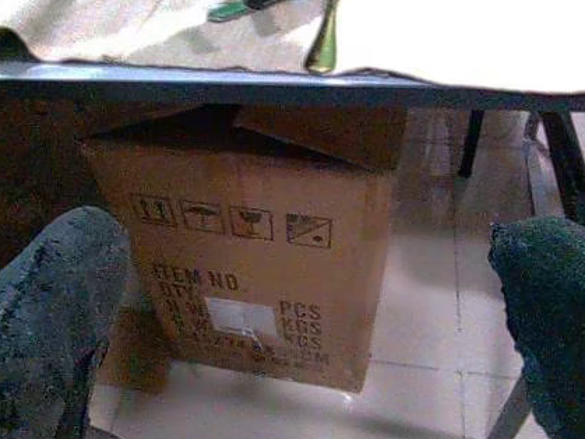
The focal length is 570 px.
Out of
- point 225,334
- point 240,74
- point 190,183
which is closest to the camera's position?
point 240,74

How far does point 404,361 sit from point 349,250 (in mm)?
397

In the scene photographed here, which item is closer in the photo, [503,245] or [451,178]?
[503,245]

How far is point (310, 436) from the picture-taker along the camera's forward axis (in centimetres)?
85.7

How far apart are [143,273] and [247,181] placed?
27.5cm

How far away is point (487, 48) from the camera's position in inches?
12.63

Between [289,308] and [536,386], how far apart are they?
637mm

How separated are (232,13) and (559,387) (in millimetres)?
325

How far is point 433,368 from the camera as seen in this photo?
2.965 ft

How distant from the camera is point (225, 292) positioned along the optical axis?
723mm

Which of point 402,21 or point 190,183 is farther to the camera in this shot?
point 190,183

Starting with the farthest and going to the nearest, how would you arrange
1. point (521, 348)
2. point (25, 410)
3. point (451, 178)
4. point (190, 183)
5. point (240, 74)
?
point (451, 178) → point (190, 183) → point (240, 74) → point (521, 348) → point (25, 410)

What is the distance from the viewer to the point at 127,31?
0.352m

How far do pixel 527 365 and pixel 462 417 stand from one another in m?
0.839

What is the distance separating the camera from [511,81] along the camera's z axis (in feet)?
0.985

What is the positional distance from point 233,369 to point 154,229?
362 millimetres

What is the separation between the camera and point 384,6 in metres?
0.353

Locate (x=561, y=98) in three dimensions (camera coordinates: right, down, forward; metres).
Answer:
(0.140, -0.063, 0.294)

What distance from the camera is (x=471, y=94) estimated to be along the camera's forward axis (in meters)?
0.303

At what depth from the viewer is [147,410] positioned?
2.942 feet

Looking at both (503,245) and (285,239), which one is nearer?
(503,245)

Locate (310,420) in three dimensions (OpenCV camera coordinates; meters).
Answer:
(0.026, 0.304, 0.871)

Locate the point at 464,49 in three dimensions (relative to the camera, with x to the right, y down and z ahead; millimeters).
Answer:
(98, -97, 321)
